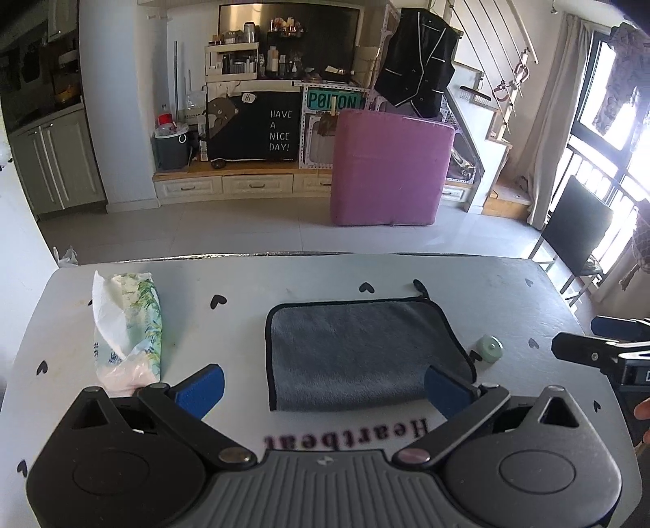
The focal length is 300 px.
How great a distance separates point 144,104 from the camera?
142.1 cm

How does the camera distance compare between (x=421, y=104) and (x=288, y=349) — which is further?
(x=421, y=104)

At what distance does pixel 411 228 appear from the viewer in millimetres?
2052

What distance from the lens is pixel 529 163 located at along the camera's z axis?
230.0 centimetres

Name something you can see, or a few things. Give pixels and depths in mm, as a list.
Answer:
- white table (488, 293): 575 mm
- grey towel (358, 349): 445 mm
- pink cushion block (390, 171): 1751 mm
- small green round cap (490, 348): 464 mm
- floral tissue pack (130, 329): 359 mm

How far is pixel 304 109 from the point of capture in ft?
5.296

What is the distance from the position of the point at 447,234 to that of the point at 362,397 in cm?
197.6

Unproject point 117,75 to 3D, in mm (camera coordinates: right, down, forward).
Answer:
(-1276, -1366, 1156)

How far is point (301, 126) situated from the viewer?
5.623 ft

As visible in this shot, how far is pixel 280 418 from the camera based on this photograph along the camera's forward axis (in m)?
0.374

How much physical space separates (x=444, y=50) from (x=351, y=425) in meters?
2.020

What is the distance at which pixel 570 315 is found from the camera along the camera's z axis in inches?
22.03

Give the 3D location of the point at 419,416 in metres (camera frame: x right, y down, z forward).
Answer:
(0.136, 0.171, 0.390)

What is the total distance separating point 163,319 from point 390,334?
37.1 centimetres

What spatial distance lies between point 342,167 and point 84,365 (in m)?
1.686

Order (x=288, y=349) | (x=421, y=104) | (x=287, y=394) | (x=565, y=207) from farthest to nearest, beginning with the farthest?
(x=421, y=104) → (x=565, y=207) → (x=288, y=349) → (x=287, y=394)

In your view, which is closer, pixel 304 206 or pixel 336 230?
pixel 336 230

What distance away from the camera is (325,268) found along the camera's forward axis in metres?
0.569
